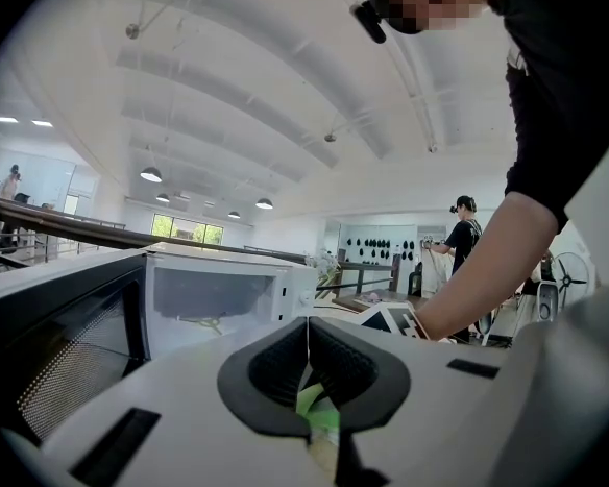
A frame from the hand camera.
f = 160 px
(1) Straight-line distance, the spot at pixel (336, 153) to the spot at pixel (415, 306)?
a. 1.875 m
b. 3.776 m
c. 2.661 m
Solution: b.
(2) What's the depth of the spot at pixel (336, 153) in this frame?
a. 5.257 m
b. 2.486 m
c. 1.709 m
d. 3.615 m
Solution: d.
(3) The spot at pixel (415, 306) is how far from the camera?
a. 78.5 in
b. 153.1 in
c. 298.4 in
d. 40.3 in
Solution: d.
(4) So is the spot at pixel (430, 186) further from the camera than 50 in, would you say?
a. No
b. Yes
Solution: b.
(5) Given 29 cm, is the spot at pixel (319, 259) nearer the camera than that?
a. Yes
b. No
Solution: b.
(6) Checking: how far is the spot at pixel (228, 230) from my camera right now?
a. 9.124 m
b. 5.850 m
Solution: b.
